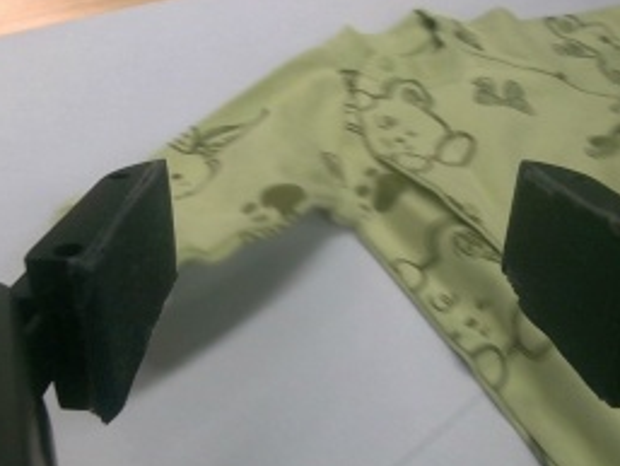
Camera-to-pixel (100, 225) range? Reply in plain English. Answer: Measured from the camera, pixel (100, 225) is 8.3 cm away.
Which object lies further away from the lens, pixel (249, 35) or pixel (199, 423)? Reply in plain English. Answer: Comparing pixel (249, 35) with pixel (199, 423), the object at greater depth is pixel (249, 35).
Work out how far pixel (425, 153) is from the camera's viewpoint. Reply in plain English. Answer: From where the picture was taken, pixel (425, 153) is about 28.2 cm away.
For this image, determine the depth of pixel (428, 129). Reply in plain English. Answer: The depth at pixel (428, 129) is 29.5 cm.
What depth does the camera see pixel (114, 201) at? Reply in plain English. Answer: Relative to the camera, pixel (114, 201) sits at a depth of 9.0 cm.
